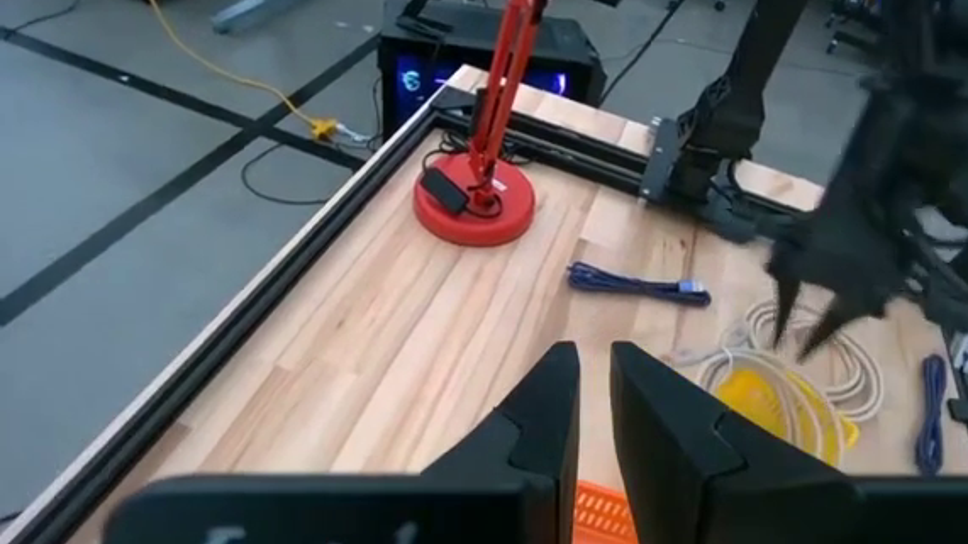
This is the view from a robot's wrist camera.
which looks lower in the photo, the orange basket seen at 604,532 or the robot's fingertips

the orange basket seen at 604,532

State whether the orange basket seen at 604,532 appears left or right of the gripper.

right

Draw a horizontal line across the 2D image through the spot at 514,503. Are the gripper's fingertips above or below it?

above

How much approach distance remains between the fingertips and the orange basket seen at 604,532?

10.0 in

